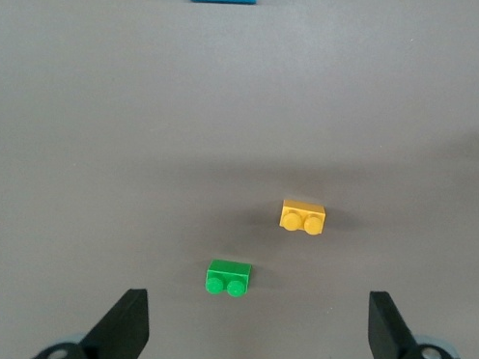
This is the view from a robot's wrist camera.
quick check: gripper to the left of the yellow block at pixel (298, 215)?
yes
Assume the green brick at pixel (228, 276) stays where it is. Does the gripper need to move right to align with it?
no
The green brick at pixel (228, 276) remains still. In the picture, must the yellow block at pixel (298, 215) travel down or up to get to it?
down
